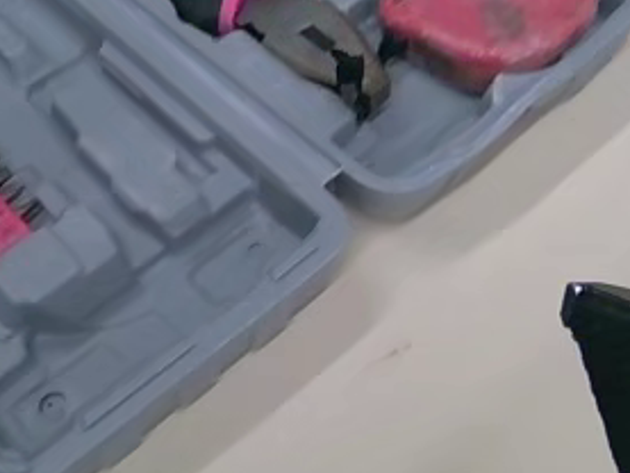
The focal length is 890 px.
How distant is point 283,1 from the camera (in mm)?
294

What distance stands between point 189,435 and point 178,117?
0.318 ft

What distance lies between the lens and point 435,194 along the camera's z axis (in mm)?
261

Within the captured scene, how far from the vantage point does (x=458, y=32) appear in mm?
280

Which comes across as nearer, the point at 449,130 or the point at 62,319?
the point at 62,319

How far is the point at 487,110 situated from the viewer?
26.7 centimetres

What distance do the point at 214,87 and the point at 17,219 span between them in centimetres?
7.3

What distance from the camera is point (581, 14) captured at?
0.912 ft

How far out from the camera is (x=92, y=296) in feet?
0.768

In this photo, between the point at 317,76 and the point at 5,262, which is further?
the point at 317,76

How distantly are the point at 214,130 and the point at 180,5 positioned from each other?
57 mm

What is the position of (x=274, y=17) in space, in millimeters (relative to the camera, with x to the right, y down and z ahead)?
(-14, -71, 290)

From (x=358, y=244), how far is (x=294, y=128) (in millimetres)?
39

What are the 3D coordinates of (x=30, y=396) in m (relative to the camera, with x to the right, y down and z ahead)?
(-0.073, 0.041, 0.220)

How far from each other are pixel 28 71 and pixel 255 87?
76 mm

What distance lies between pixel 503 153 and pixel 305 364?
0.304ft

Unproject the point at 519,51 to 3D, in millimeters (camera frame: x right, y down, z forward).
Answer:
(59, -55, 273)

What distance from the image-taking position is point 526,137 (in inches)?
11.15

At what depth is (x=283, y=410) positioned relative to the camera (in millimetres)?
232

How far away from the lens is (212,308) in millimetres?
241

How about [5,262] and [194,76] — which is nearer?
[5,262]
